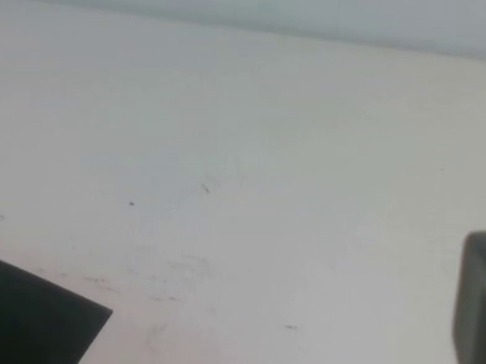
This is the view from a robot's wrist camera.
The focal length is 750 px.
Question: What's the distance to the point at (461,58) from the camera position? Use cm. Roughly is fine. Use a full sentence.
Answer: Seen from the camera, the point at (461,58) lies at a depth of 81 cm.

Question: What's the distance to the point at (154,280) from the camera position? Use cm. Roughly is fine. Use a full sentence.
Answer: Seen from the camera, the point at (154,280) lies at a depth of 52 cm.

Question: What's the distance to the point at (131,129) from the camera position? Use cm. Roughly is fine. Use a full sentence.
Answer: Seen from the camera, the point at (131,129) lies at a depth of 68 cm.

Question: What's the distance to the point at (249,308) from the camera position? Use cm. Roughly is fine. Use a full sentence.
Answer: Seen from the camera, the point at (249,308) lies at a depth of 50 cm.

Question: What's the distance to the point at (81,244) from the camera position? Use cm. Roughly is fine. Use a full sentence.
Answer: Seen from the camera, the point at (81,244) lies at a depth of 55 cm.

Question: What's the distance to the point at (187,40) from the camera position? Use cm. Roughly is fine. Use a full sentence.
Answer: Seen from the camera, the point at (187,40) lies at a depth of 83 cm.

